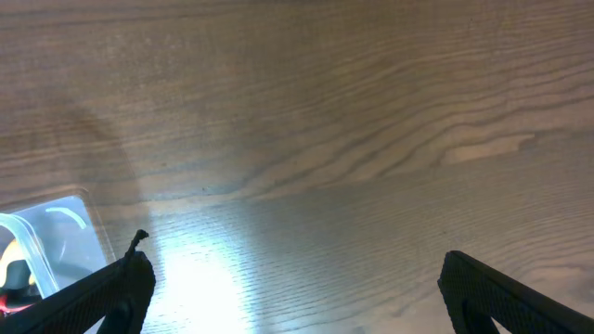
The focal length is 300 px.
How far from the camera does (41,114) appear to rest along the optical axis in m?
0.286

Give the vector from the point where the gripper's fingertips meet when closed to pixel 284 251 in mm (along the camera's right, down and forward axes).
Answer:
(-11, 62, 243)

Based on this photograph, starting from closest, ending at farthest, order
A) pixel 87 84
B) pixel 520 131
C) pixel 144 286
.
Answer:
pixel 144 286, pixel 87 84, pixel 520 131

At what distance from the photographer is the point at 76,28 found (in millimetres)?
278

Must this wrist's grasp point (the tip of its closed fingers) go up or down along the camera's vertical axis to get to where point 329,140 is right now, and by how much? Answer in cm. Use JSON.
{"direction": "up", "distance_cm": 6.2}

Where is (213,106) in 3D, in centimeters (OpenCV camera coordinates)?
(-8.2, -6.0, 30.5)

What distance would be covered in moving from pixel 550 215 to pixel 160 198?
0.469 m

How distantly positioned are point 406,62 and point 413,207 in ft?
0.534

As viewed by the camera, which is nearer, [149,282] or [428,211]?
[149,282]

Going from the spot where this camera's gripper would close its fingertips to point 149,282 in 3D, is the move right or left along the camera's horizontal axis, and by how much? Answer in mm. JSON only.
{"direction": "left", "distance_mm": 46}

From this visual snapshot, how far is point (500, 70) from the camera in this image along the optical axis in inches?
13.30

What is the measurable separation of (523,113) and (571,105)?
0.204ft

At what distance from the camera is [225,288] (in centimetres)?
33.6

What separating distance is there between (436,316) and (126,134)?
16.53 inches

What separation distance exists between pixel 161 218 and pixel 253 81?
17.3cm

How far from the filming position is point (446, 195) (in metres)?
0.353

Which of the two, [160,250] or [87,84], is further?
[160,250]

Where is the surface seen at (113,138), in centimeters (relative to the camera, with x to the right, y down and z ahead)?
(-17.9, -2.7, 29.7)

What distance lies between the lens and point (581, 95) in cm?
35.5

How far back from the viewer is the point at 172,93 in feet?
0.977

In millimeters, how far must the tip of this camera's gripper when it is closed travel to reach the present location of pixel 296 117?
238

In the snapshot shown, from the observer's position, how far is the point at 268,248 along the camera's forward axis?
0.335 meters

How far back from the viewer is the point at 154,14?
0.935ft

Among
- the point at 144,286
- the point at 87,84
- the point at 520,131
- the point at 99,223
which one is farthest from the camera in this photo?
the point at 520,131

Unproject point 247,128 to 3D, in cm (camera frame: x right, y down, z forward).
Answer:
(-4.9, -3.9, 31.2)

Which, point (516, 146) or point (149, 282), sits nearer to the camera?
point (149, 282)

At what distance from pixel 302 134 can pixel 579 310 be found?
17.71 inches
